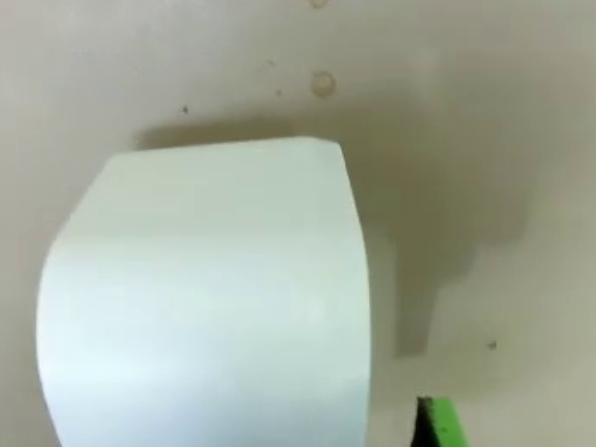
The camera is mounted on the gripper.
Work out how far pixel (435, 57) is from the camera's viewpoint. Measure in centimeters. No need to be exact. Digits only. -> 13
Let me know the depth of pixel (359, 14). Measure in centimeters. No need to be exact. Digits only. -> 13
i need the depth for pixel (456, 47)
Measure in centimeters. No need to be exact. Digits only. -> 13
distance from camera to pixel (478, 128)? Measure in centimeters. No need to be exact. Digits only. -> 14
Could you estimate how far pixel (200, 401) is from the camera? Measure in centimeters. No need to be exact. Digits only. -> 8
